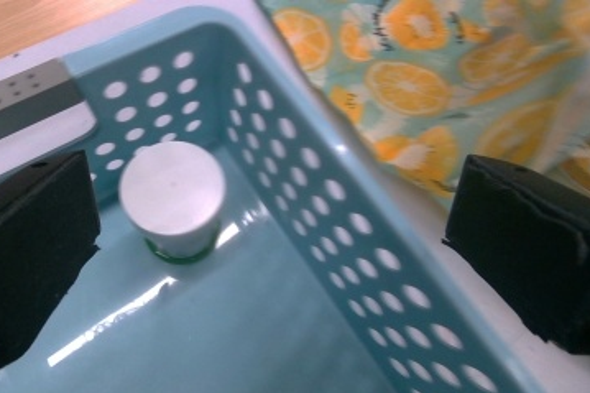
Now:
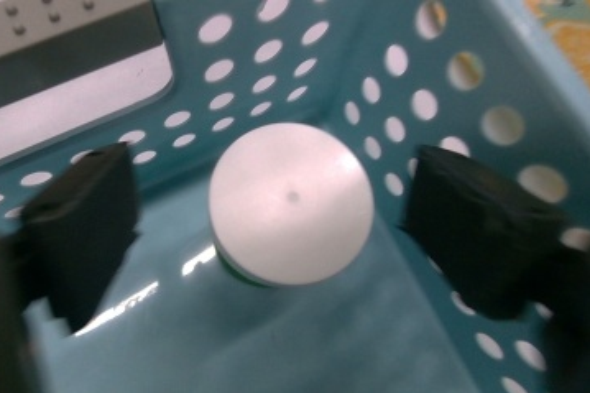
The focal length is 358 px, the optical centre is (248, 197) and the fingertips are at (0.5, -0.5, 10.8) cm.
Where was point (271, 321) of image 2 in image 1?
[191, 288]
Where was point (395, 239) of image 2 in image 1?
[277, 222]
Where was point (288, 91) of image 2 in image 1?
[185, 124]
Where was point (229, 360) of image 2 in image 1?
[162, 325]
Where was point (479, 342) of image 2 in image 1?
[333, 280]
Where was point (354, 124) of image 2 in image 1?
[235, 142]
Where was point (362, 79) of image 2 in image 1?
[229, 111]
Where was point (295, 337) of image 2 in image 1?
[209, 298]
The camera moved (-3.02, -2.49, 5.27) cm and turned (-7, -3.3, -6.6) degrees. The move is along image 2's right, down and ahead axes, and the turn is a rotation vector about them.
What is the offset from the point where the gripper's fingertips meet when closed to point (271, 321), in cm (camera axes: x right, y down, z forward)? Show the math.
In image 1: (191, 288)
Lens distortion: small
Without the rotation = (191, 288) rotated by (7, 3.3, 6.6) degrees = (206, 236)
Shift in y = 236 - 321 = -85 px
Pixels from centre = 236 - 197 = 39 px
Depth = (focal length * move down - pixels from centre * move ahead) / shift = (358 * (-2.49) - 39 * 5.27) / (-85) = (-891.42 - 205.53) / (-85) = -1096.95 / (-85) = 12.9 cm
Right of the camera = (x - centre x) * depth / focal length = (271 - 248) * 12.9 / 358 = 0.8 cm
Down from the camera = (y - centre y) * depth / focal length = (321 - 197) * 12.9 / 358 = 4.5 cm
From the fingertips = (right, down, depth) - fingertips = (0.8, 4.5, 12.9) - (0.5, -0.5, 10.8) = (0.3, 5.0, 2.1) cm
Is that point where the fingertips would close? no
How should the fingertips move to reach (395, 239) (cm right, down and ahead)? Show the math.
In image 1: (277, 222)
Lens distortion: small
Without the rotation = (277, 222) rotated by (7, 3.3, 6.6) degrees = (297, 183)
Shift in x = 297 - 395 = -98 px
Pixels from centre = 297 - 248 = 49 px
Depth = (focal length * move right - pixels from centre * move ahead) / shift = (358 * (-3.02) - 49 * 5.27) / (-98) = (-1081.16 - 258.23) / (-98) = -1339.39 / (-98) = 13.7 cm
Right of the camera = (x - centre x) * depth / focal length = (395 - 248) * 13.7 / 358 = 5.6 cm
Down from the camera = (y - centre y) * depth / focal length = (239 - 197) * 13.7 / 358 = 1.6 cm
From the fingertips = (right, down, depth) - fingertips = (5.6, 1.6, 13.7) - (0.5, -0.5, 10.8) = (5.1, 2.1, 2.9) cm
Is that point where the fingertips would close? no
